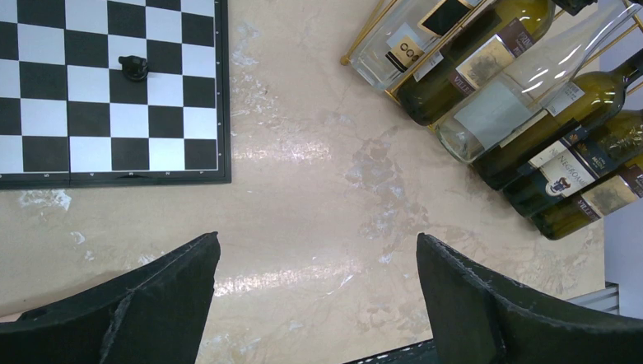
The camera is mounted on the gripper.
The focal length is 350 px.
Input: Of the two, the spot at pixel (458, 181) and the spot at pixel (578, 49), which one is farther back? Tell me briefly.
Output: My answer is the spot at pixel (458, 181).
Input: How far does the spot at pixel (589, 47) lie from the point of view of this shot? Use m. Roughly is fine. Tell me briefly.
Output: Roughly 0.42 m.
Input: How far is the spot at pixel (578, 49) located from the spot at pixel (458, 181)? Use m. Roughly is fine. Tell me briefly.
Output: About 0.24 m, straight-line.
Input: Looking from the camera, how much further away is the spot at pixel (315, 103) than the spot at pixel (522, 343)? Use m. Roughly is fine. Tell me briefly.
Output: The spot at pixel (315, 103) sits 0.41 m further back.
Input: How much farther than the spot at pixel (92, 137) is the spot at pixel (389, 44) from the camera? Use m. Roughly is fine. Tell me briefly.
Output: The spot at pixel (389, 44) sits 0.07 m further back.
Input: The spot at pixel (589, 47) and the spot at pixel (389, 44): distance? Use m. Roughly is fine. Tell me briefly.
Output: Best guess: 0.25 m.
